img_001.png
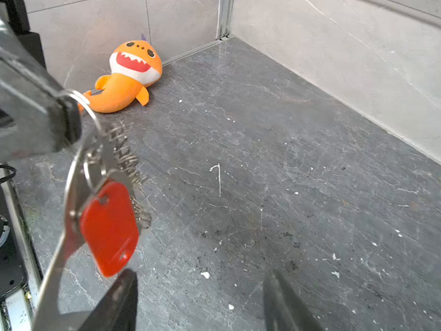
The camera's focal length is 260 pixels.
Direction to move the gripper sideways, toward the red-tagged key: left.
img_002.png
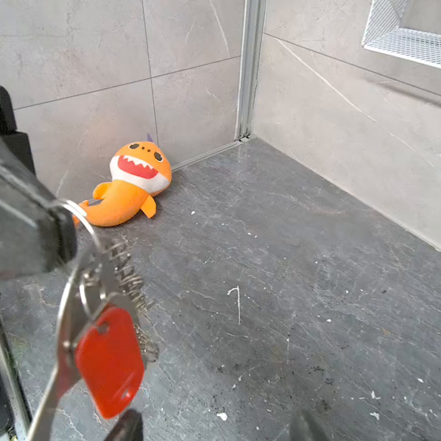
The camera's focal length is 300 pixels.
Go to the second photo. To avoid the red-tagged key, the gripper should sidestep right.
